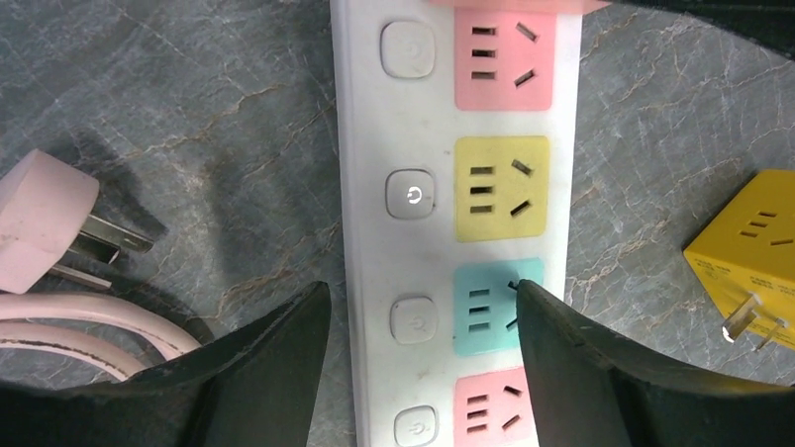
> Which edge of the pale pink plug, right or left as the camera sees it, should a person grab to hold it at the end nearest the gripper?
right
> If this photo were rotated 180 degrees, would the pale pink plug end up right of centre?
yes
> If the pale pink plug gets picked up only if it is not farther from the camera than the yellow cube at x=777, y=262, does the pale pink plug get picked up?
yes
